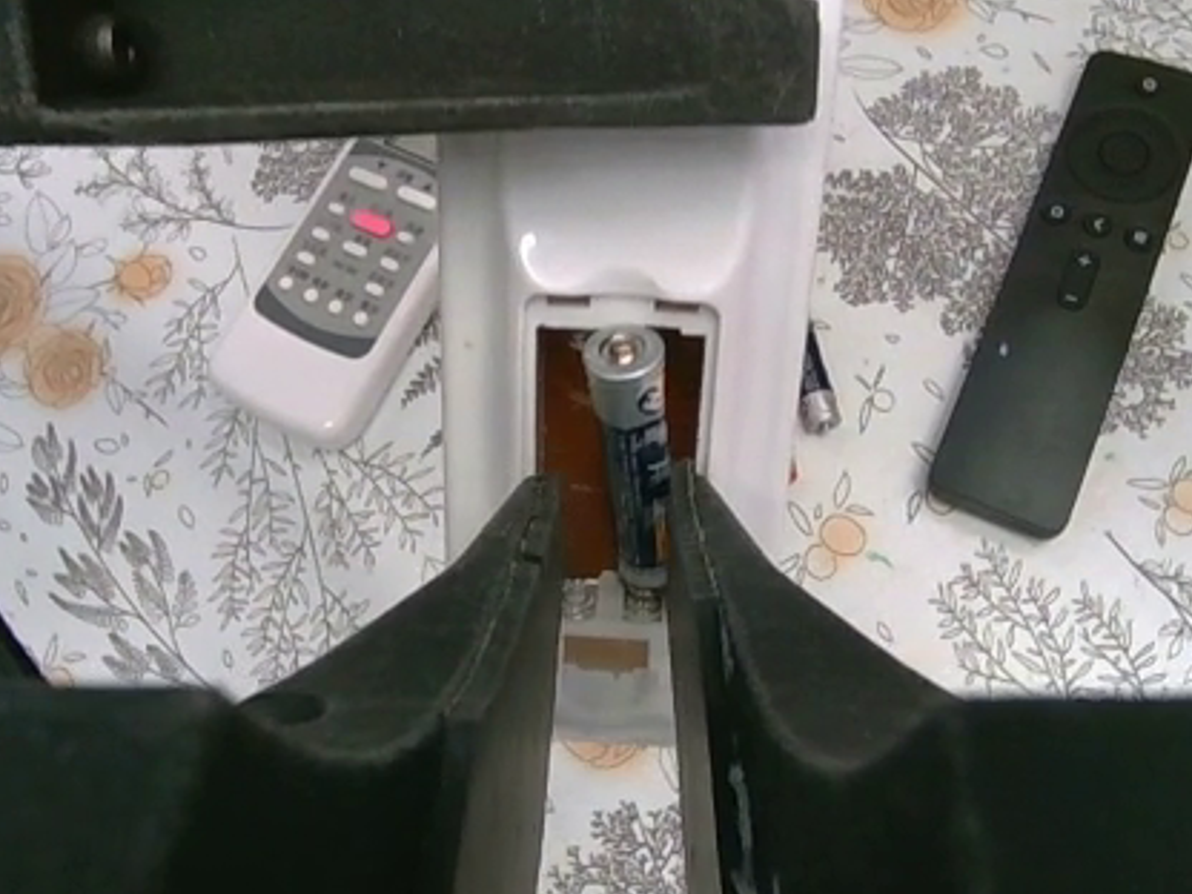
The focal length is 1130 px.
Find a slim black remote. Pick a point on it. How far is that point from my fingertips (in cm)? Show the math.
Where the fingertips would meet: pixel (615, 504), depth ≈ 14.9 cm
Slim black remote: pixel (1030, 411), depth ≈ 30.7 cm
Forward = object depth − fingertip depth = 30.7 − 14.9 = 15.8 cm
Right of the fingertips ≈ 11.2 cm
Down from the fingertips ≈ -0.5 cm
Total distance = √(forward² + right² + down²) = √(15.8² + 11.2² + (-0.5)²) = 19.4 cm
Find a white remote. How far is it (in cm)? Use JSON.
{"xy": [322, 339], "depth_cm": 34.3}
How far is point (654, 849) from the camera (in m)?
0.294
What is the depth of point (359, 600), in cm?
33.0
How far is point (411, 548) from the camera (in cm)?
33.3
